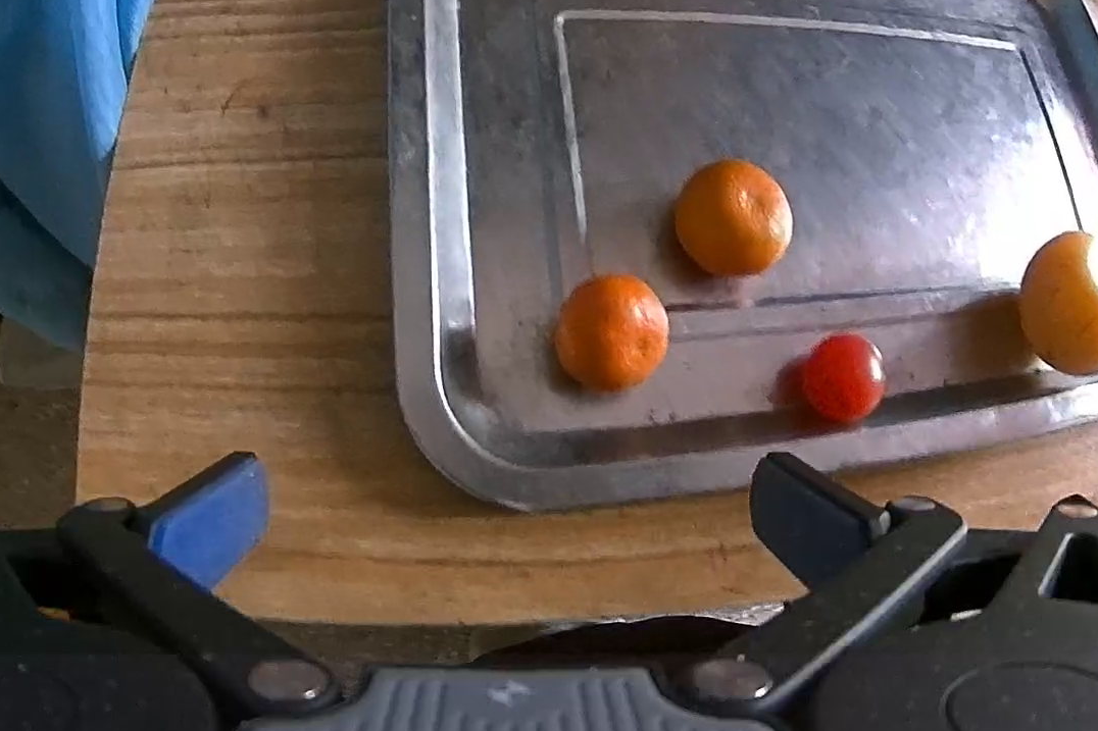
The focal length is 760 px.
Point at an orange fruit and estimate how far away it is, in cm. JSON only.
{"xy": [613, 322], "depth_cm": 18.4}
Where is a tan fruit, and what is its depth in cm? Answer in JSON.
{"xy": [1078, 294], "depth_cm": 18.5}
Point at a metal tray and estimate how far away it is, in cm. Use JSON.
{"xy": [591, 41], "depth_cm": 23.6}
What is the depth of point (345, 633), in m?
0.181
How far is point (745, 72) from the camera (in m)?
0.237
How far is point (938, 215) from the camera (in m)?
0.228
